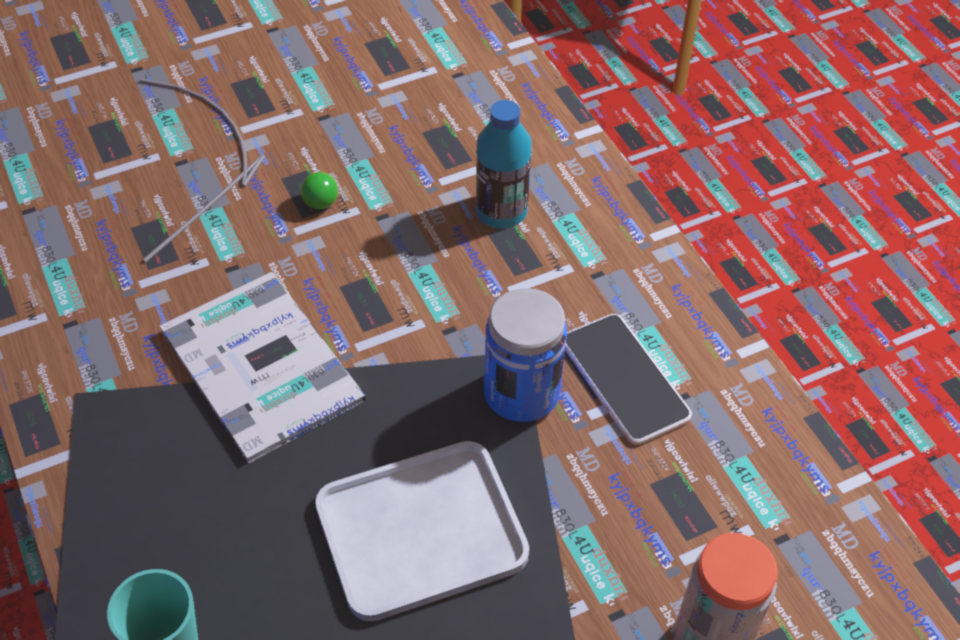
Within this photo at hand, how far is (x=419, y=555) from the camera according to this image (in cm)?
113.6

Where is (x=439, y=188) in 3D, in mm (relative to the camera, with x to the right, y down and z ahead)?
(-44, -144, 1414)

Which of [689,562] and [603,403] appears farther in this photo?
[603,403]

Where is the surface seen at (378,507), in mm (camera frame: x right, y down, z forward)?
(-92, 170, 1165)

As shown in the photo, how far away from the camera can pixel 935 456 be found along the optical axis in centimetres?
229.9

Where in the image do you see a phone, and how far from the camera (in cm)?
(626,379), 125.1 cm

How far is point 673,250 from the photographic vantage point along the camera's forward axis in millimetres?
1363

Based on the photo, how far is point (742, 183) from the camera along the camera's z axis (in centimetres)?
270.5

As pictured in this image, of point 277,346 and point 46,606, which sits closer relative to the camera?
point 277,346

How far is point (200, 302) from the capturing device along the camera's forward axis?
1.313 metres

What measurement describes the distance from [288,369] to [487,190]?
28.2 centimetres

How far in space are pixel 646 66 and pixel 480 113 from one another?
1525 millimetres

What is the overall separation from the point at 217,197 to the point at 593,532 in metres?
0.558

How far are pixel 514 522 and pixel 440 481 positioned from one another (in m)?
0.082

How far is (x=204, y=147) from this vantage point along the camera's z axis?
4.753ft

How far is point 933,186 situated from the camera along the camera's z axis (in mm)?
2707

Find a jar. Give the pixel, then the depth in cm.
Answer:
(728, 590), 97.4 cm

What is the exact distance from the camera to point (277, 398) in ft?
4.026

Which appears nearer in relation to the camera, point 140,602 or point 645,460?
point 140,602
